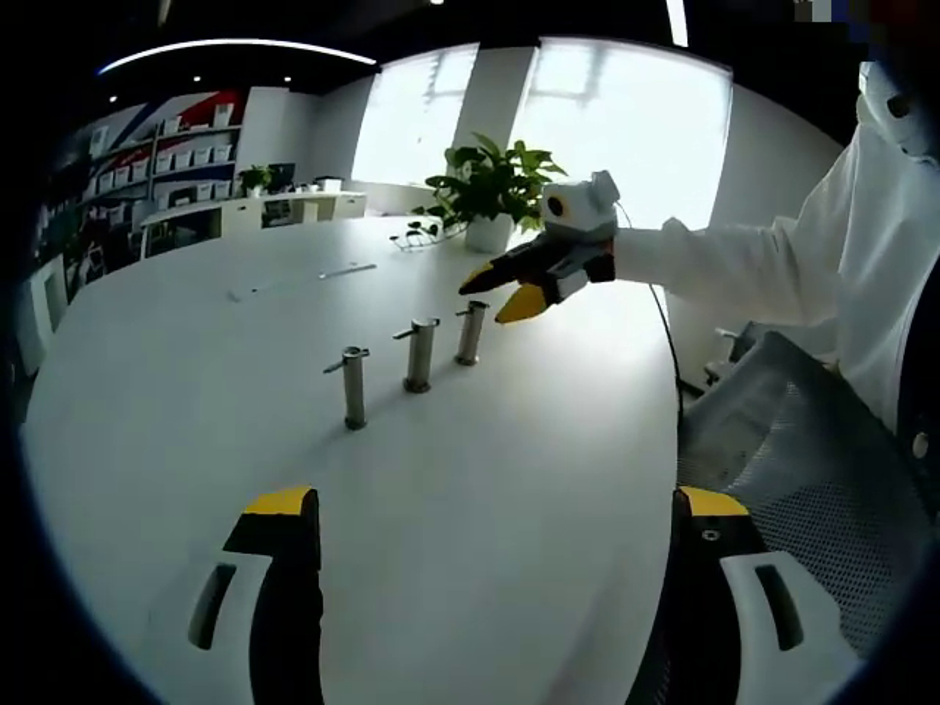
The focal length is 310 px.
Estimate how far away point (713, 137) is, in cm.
145.0
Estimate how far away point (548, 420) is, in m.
0.280
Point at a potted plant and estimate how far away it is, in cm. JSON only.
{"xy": [491, 190], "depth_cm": 76.6}
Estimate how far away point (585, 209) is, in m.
0.275
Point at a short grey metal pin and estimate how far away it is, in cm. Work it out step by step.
Location: (475, 312)
Edge pixels: (462, 365), (474, 300)
Span in the image = √((474 − 462)² + (365 − 300)²) = 66 px
Actual span ≈ 7.0 cm
Distance from the camera = focal length × actual span / span in the image = 310 × 7.0 / 66 = 32.9 cm
